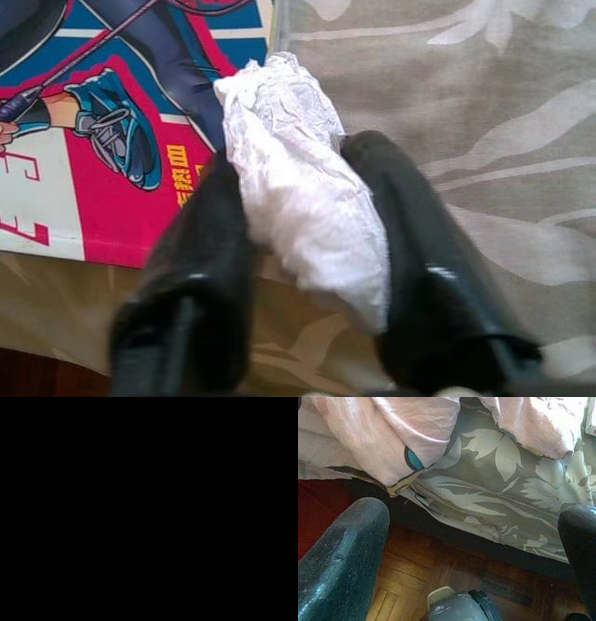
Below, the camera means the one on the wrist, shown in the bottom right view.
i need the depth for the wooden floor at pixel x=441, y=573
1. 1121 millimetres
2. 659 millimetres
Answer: 2
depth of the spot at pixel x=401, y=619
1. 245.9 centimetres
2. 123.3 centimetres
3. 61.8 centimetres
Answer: 3
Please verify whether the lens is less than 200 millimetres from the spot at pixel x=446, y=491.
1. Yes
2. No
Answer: 2
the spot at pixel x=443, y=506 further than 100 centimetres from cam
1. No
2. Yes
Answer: 1
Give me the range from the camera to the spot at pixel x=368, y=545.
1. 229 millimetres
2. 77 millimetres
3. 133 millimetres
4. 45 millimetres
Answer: 2
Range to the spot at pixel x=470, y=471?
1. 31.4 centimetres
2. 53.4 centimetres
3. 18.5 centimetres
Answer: 1
